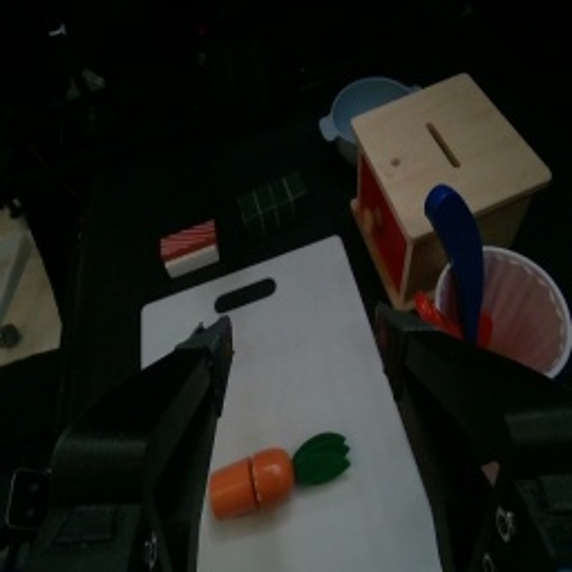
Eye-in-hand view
the carrot max extent:
13.3 centimeters
the carrot z distance from camera:
31.8 centimeters
the white cutting board camera range:
41.2 centimeters
